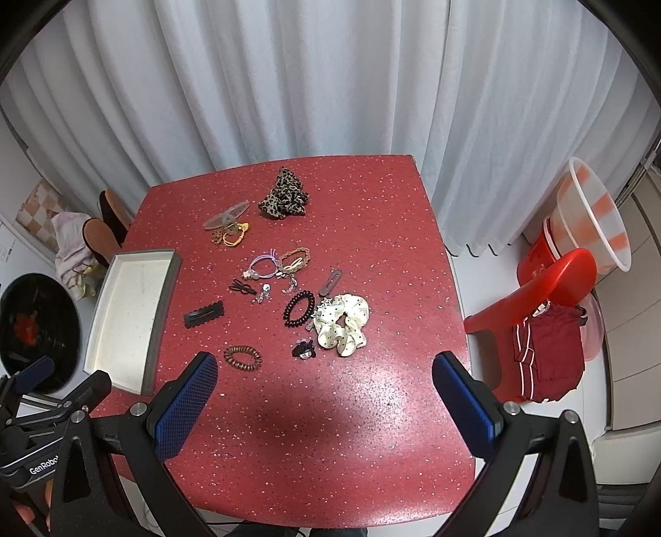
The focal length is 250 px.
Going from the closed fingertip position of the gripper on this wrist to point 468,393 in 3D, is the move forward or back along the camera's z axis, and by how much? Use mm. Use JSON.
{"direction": "back", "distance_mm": 55}

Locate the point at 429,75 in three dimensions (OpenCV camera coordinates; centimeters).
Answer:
(22.8, -44.5, 37.8)

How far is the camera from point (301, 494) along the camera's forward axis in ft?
0.87

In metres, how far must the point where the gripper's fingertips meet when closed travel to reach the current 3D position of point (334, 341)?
0.22

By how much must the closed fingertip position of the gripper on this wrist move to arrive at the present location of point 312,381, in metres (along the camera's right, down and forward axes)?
(-0.018, 0.104, 0.213)

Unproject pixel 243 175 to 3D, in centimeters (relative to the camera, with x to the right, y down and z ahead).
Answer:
(-19.4, -25.7, 55.7)

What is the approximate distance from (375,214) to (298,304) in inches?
8.97

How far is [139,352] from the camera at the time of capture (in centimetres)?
36.7

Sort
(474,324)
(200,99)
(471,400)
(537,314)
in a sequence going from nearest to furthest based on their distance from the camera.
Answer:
(471,400), (200,99), (537,314), (474,324)

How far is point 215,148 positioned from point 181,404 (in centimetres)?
70.8

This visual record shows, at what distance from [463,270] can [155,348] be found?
3.761 feet

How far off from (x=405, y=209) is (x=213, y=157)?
547 millimetres

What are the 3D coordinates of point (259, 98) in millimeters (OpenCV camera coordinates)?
(-145, -413, 451)

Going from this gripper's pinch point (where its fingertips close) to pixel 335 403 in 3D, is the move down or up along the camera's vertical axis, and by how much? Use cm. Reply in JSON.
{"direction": "down", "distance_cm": 13.2}

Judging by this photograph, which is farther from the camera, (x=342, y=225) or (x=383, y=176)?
(x=383, y=176)

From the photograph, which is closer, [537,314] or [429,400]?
[429,400]

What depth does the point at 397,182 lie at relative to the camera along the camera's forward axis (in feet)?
1.68

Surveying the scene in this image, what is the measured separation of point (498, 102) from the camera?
0.40 meters

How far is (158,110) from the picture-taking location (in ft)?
1.45

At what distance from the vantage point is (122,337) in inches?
15.02

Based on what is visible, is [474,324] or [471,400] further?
[474,324]

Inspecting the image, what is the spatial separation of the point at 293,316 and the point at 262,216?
0.22 meters

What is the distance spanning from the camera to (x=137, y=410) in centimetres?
6.1

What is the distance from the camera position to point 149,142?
488 mm

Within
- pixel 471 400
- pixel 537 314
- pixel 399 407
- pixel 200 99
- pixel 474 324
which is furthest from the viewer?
pixel 474 324

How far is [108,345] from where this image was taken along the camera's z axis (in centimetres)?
37.4

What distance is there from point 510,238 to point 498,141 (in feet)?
1.81
